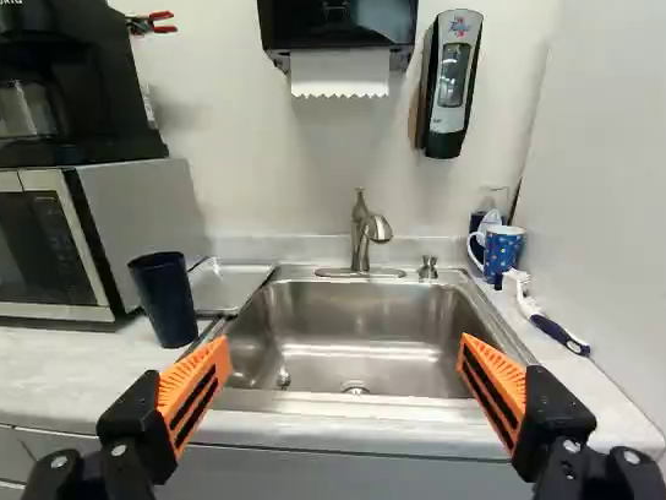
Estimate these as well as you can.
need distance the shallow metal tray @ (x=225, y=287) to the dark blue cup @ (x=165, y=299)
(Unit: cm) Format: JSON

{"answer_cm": 26.4}

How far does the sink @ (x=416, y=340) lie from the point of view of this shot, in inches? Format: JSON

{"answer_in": 32.8}

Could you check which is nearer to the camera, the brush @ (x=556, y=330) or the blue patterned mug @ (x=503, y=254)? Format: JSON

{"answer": "brush"}

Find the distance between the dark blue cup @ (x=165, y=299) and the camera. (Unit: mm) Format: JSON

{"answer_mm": 517}

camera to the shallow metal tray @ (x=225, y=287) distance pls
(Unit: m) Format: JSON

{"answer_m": 0.781}

